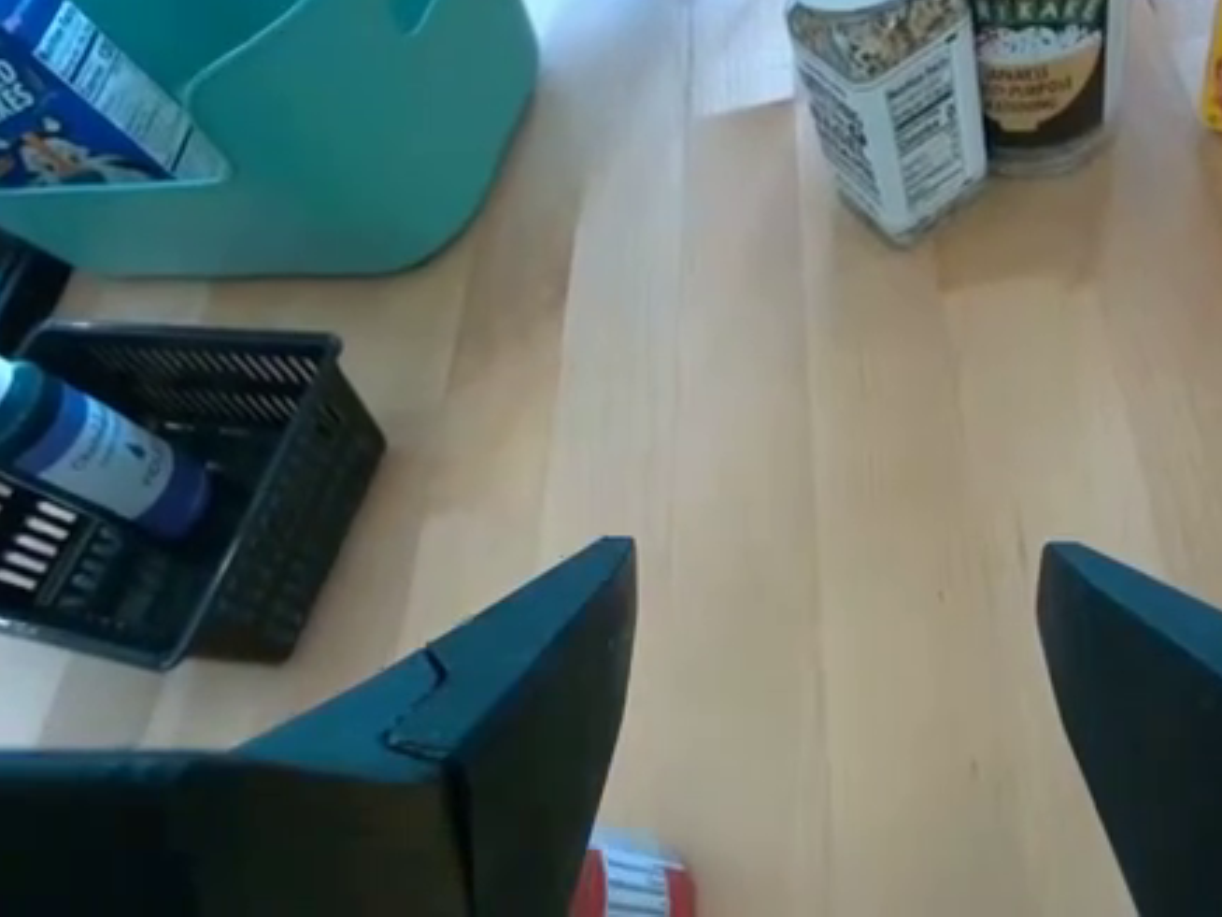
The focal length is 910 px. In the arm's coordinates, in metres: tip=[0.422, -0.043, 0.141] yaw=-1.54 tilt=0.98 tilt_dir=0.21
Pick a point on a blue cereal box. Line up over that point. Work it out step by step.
Blue cereal box: pixel (40, 91)
Going straight down, the gripper lands at: (944, 822)
Error right in the image ~ -0.320 m
Error up in the image ~ 0.268 m
Image right, in the arm's axes = (cos(yaw), sin(yaw)) = (cos(-1.54), sin(-1.54)) = (0.031, -1.000)
Image up, in the arm's axes = (-sin(yaw), cos(yaw)) = (1.000, 0.031)
Move = error right * image right + error up * image up = -0.320 * (0.031, -1.000) + 0.268 * (1.000, 0.031) = (0.258, 0.328) m
New position = tip + move = (0.422, -0.043) + (0.258, 0.328) = (0.680, 0.285) m
Distance to move = sqrt(0.258**2 + 0.328**2) = 0.417 m
Lined up before the move (within 0.02 m)? 0.417 >= 0.02, so no
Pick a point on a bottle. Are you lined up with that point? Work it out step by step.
Bottle: pixel (40, 427)
Going straight down, the gripper lands at: (944, 822)
Error right in the image ~ -0.268 m
Error up in the image ~ 0.115 m
Image right, in the arm's axes = (cos(yaw), sin(yaw)) = (cos(-1.54), sin(-1.54)) = (0.031, -1.000)
Image up, in the arm's axes = (-sin(yaw), cos(yaw)) = (1.000, 0.031)
Move = error right * image right + error up * image up = -0.268 * (0.031, -1.000) + 0.115 * (1.000, 0.031) = (0.107, 0.272) m
New position = tip + move = (0.422, -0.043) + (0.107, 0.272) = (0.529, 0.229) m
Distance to move = sqrt(0.107**2 + 0.272**2) = 0.292 m
Lined up (within 0.02 m)? 0.292 >= 0.02, so no
